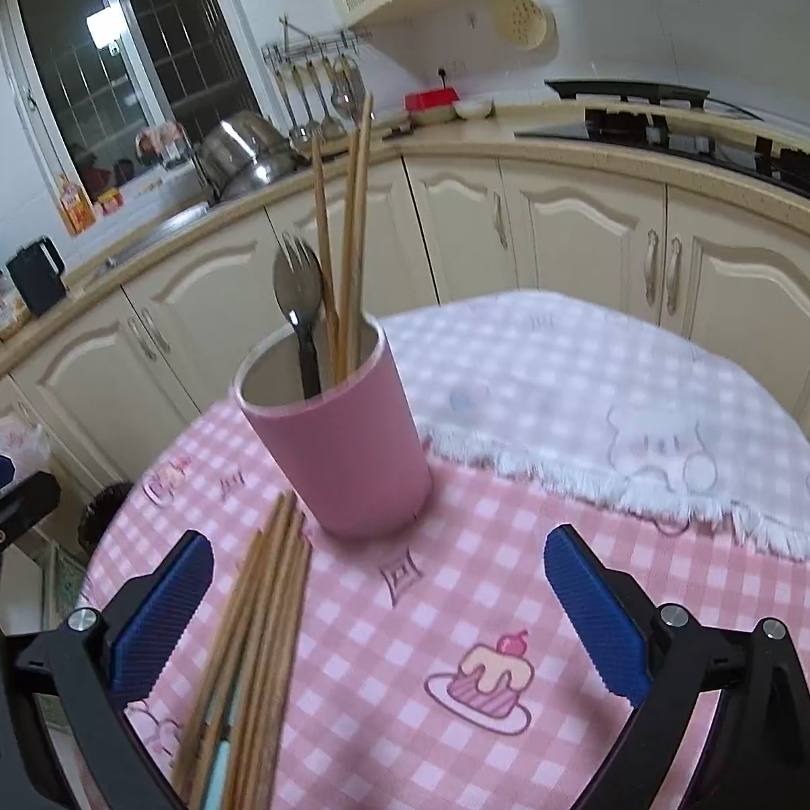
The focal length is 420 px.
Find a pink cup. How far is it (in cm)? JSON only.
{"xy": [348, 450], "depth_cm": 19.3}
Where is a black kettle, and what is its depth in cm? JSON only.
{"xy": [38, 268], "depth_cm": 89.1}
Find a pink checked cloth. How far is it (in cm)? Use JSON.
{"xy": [389, 768], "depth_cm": 14.0}
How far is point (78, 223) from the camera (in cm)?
113.2
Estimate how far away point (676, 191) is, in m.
0.445
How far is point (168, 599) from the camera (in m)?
0.083
